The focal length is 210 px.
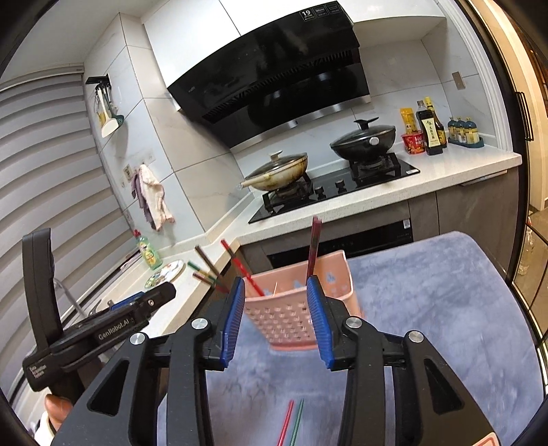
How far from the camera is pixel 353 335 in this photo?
71mm

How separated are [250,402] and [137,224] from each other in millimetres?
1097

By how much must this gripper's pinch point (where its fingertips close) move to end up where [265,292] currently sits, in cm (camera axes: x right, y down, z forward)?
(-1.8, 7.5, 24.7)

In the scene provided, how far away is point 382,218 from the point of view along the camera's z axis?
2.250ft

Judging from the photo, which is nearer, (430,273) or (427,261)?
(430,273)

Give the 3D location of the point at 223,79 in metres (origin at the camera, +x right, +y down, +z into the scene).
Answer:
(-0.236, -0.694, 0.771)

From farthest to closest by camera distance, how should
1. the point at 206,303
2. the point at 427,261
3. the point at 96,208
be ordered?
the point at 96,208, the point at 206,303, the point at 427,261

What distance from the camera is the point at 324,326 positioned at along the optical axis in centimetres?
8.0

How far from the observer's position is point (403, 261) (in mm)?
414

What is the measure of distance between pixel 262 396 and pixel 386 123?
132.3cm

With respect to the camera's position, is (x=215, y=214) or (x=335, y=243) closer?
(x=335, y=243)

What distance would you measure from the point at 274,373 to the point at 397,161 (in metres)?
0.887

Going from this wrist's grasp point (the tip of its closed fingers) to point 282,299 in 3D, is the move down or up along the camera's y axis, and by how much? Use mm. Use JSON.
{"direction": "down", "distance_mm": 61}

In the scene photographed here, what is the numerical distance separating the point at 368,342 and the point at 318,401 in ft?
0.898

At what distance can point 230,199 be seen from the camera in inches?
45.97

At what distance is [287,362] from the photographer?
0.331 metres

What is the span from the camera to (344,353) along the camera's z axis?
65 millimetres

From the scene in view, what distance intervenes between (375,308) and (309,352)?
0.146 metres

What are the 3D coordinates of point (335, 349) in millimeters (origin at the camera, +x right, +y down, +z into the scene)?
(22, 44, 68)

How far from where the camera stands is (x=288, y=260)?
2.852 feet

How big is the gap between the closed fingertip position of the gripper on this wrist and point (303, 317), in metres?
0.204

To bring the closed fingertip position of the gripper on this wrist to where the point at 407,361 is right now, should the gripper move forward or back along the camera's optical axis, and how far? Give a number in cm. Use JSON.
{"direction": "back", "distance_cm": 7.4}

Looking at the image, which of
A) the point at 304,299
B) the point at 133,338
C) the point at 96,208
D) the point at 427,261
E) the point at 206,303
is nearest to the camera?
the point at 133,338

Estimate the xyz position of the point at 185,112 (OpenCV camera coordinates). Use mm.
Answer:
(-463, -607, 900)

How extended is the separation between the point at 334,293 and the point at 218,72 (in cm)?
98.3

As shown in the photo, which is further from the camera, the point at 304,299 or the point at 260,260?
the point at 260,260

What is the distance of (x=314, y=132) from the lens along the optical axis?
44.60 inches
